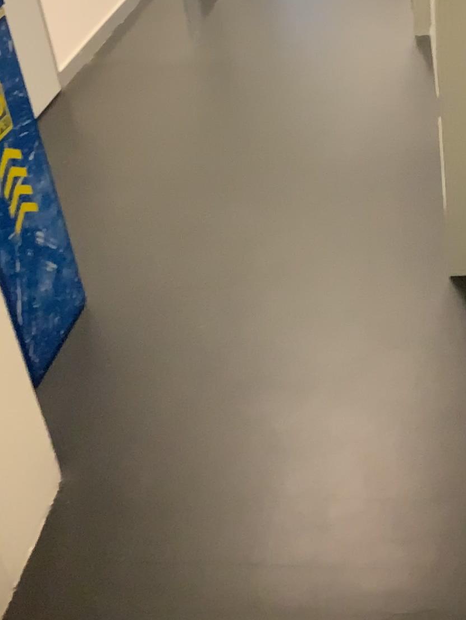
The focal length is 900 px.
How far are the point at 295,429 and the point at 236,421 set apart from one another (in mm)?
144

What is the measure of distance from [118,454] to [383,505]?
0.61 meters

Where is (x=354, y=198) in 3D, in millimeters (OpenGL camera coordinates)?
(397, 364, -2904)

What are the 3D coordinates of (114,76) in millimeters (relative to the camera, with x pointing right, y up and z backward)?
(-555, 1089, -4145)

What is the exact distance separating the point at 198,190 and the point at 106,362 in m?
0.93

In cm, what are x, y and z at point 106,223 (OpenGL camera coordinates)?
(-42, 29, -300)

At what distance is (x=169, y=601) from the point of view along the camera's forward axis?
1.75 metres

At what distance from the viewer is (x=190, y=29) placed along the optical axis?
452 centimetres

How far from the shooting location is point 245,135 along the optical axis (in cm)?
342

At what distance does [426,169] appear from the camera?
3.00 m

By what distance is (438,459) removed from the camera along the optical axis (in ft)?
6.35

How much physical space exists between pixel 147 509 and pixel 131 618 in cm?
26

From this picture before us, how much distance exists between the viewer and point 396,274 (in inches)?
99.5

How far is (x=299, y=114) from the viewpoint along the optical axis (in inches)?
138

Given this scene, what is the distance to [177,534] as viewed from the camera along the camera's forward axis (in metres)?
1.88

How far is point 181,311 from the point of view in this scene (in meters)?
2.53
